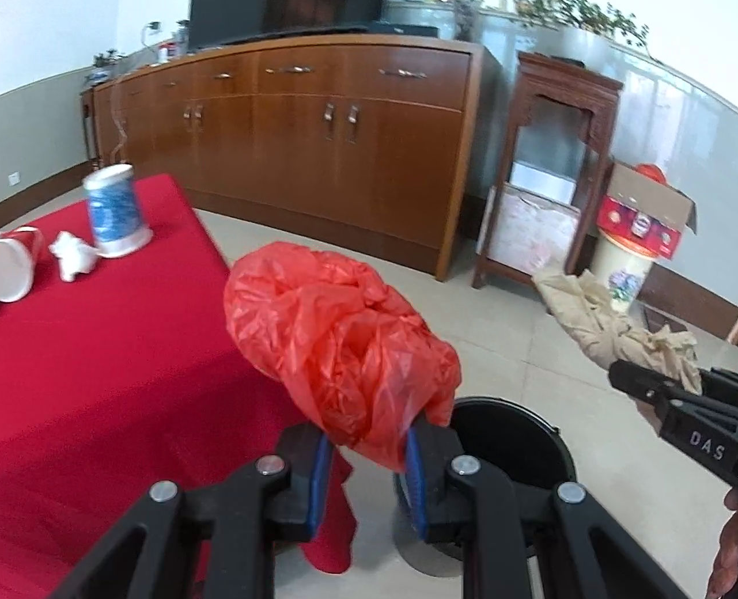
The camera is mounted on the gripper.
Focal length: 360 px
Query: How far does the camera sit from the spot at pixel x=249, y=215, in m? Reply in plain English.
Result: The distance between the lens and the spot at pixel x=249, y=215 is 1.426 metres.
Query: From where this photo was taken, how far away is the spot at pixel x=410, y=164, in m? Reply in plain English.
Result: The spot at pixel x=410, y=164 appears at a camera distance of 1.021 metres.
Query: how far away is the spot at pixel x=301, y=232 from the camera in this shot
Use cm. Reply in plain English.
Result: The range from the camera to the spot at pixel x=301, y=232 is 134.9 centimetres.
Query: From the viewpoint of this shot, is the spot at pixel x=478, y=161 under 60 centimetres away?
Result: Nope
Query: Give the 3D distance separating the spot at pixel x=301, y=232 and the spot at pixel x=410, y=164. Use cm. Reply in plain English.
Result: As the crow flies, the spot at pixel x=301, y=232 to the spot at pixel x=410, y=164 is 53.3 centimetres.
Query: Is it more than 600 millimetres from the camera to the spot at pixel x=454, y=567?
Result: Nope
